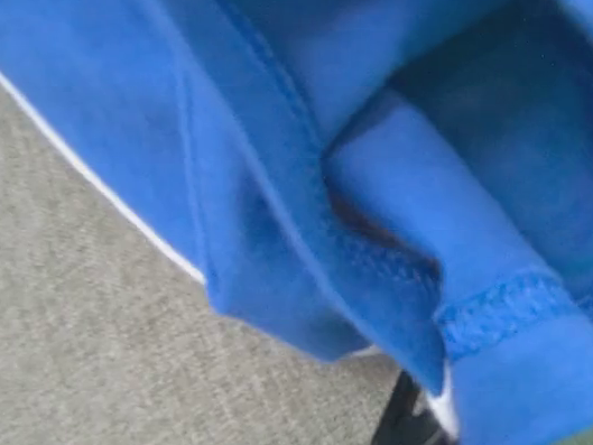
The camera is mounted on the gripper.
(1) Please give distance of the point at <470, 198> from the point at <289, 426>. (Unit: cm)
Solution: About 6.0 centimeters
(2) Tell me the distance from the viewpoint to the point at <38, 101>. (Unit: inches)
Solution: About 4.5 inches
